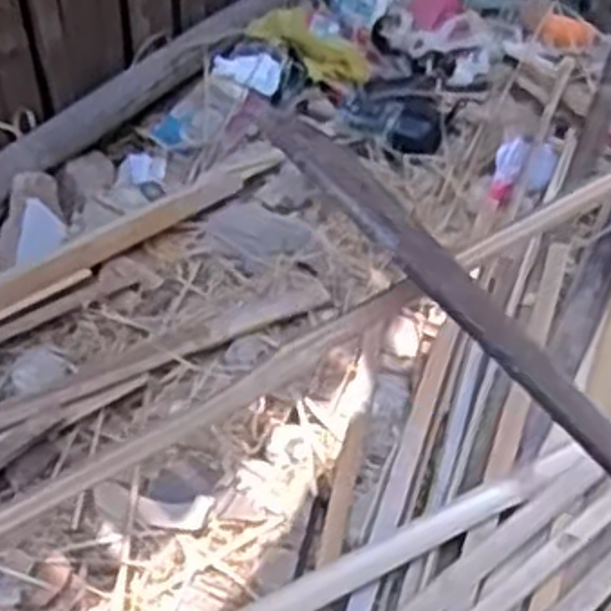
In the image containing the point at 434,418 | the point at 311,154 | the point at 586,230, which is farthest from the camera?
the point at 586,230

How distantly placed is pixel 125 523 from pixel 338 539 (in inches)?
6.78

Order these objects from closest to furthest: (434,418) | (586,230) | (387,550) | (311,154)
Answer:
(311,154) → (387,550) → (434,418) → (586,230)

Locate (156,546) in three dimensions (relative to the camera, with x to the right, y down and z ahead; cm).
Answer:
(-11.9, 19.2, 87.1)

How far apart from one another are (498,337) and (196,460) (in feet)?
2.026

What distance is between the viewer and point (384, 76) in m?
1.256

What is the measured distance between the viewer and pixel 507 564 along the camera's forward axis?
826mm

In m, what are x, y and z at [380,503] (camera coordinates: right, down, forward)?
(0.061, 0.162, 0.894)

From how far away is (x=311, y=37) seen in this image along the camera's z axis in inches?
50.80

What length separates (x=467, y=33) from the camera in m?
1.327

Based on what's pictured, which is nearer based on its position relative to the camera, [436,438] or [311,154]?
[311,154]

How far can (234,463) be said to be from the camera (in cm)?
92.0

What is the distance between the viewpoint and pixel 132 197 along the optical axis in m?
1.108

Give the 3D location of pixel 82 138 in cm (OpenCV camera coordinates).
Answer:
(-22.2, -16.6, 111.4)

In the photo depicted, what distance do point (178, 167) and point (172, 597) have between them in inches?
19.30

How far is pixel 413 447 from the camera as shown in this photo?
3.047 feet

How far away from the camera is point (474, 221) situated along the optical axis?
1.115 m

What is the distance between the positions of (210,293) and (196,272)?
5.6 centimetres

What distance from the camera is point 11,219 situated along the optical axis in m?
1.038

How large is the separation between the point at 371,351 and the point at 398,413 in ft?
0.231

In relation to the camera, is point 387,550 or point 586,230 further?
point 586,230

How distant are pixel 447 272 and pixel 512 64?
39.35 inches

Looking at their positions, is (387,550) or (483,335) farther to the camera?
(387,550)
